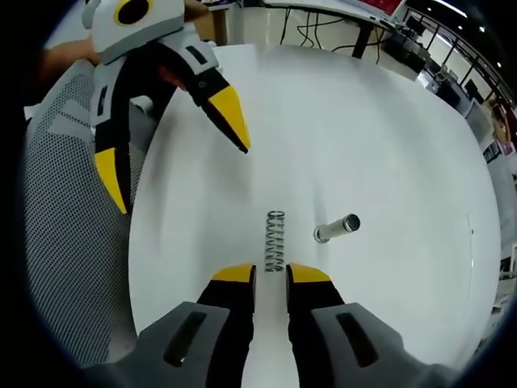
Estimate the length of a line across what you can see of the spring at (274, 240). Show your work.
Actual span ≈ 5.4 cm
Endpoints: (273, 272), (275, 211)
Apparent span = √((275 - 273)² + (272 - 211)²) = 61 px
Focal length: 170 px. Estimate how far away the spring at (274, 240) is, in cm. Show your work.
Depth = focal length · actual span / apparent span = 170 · 5.4 / 61 = 15.0 cm
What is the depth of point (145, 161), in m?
0.173
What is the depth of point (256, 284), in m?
0.128
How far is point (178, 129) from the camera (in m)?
0.191
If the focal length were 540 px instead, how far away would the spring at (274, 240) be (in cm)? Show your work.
Depth = focal length · actual span / apparent span = 540 · 5.4 / 61 = 47.8 cm
